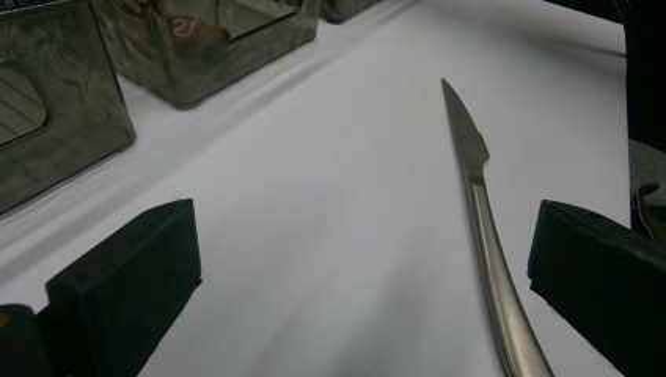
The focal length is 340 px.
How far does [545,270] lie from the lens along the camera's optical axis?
0.078 metres

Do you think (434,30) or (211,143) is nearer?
(211,143)

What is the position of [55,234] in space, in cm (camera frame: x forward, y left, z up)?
(14.8, 12.1, -2.0)

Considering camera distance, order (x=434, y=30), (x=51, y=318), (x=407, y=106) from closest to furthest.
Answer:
(x=51, y=318)
(x=407, y=106)
(x=434, y=30)

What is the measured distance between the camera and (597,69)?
34.2 centimetres

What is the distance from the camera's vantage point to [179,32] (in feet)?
0.590

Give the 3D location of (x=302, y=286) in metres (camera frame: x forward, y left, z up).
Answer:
(0.148, 0.013, -0.043)

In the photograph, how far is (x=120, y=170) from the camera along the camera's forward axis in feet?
0.576

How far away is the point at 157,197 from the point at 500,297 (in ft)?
0.553

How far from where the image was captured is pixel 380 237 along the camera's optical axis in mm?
171

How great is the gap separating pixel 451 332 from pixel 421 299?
0.018 metres

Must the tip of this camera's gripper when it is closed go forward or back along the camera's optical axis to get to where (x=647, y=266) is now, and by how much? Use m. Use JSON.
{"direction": "back", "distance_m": 0.054}

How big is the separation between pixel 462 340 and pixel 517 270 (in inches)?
2.03

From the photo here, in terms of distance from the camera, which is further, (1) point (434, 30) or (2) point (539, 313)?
(1) point (434, 30)

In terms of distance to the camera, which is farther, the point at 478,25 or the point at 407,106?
the point at 478,25

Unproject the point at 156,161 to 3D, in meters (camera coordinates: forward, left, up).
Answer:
(0.183, 0.095, 0.015)

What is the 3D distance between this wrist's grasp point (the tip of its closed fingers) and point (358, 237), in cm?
5.8

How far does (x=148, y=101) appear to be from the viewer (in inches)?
8.42

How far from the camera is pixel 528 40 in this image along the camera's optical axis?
0.367 metres

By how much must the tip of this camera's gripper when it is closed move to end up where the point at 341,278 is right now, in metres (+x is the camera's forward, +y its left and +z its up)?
(0.040, 0.006, -0.033)

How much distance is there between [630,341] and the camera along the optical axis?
2.44 inches

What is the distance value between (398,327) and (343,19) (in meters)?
0.291

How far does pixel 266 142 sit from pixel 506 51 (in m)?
0.278

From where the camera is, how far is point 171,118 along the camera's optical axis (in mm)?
207

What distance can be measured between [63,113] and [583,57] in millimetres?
450

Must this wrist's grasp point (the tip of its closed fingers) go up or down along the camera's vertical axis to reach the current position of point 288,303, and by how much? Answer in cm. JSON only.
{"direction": "down", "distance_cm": 4.1}

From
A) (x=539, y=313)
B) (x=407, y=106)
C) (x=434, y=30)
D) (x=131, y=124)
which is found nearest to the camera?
(x=539, y=313)
